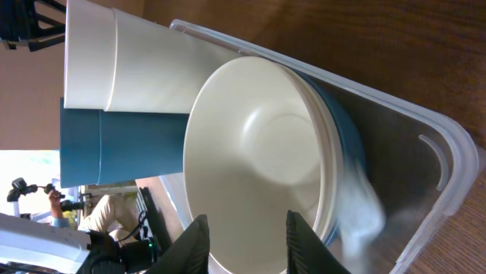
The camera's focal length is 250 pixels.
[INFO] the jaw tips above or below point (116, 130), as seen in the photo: below
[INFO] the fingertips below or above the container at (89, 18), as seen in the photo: below
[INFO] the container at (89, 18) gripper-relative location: 4 in to the left; 3 in up; 5 in forward
